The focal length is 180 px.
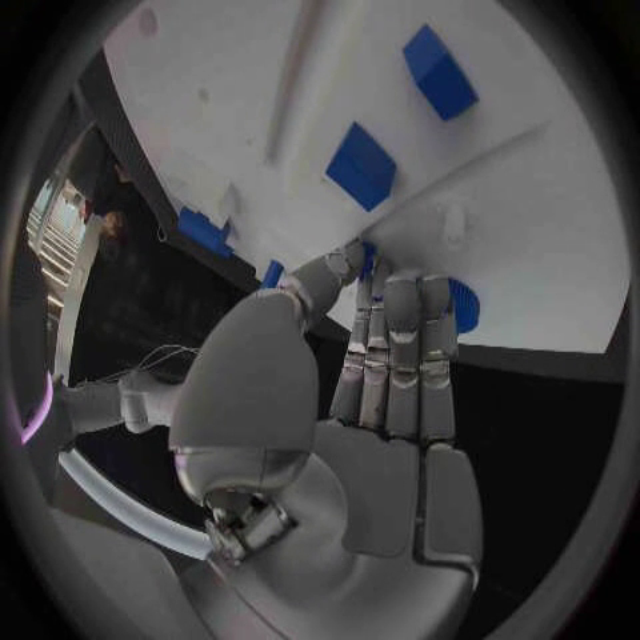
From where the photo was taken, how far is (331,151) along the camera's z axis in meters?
0.07

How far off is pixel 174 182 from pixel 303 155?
0.15m

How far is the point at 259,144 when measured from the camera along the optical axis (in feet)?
0.24

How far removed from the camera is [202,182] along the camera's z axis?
119mm

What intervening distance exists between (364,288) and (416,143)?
3.14 inches

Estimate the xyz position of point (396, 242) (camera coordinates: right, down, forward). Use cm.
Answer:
(4.6, -3.9, 10.3)

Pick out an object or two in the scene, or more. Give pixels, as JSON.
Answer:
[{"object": "board", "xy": [534, 200]}]

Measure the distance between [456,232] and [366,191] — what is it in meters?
0.04

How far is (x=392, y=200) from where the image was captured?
7.3cm

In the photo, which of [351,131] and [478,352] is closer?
[351,131]

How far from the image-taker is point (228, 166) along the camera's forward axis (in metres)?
0.10

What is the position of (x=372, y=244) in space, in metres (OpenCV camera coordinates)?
(0.034, -0.041, 0.115)

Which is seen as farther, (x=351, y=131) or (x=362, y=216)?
(x=362, y=216)

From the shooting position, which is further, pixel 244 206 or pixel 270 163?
pixel 244 206

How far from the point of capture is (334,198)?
9.1 centimetres

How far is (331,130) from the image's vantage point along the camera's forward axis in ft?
0.19

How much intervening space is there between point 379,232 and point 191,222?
7.98 inches

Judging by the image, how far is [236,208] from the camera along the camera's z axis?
0.501 feet
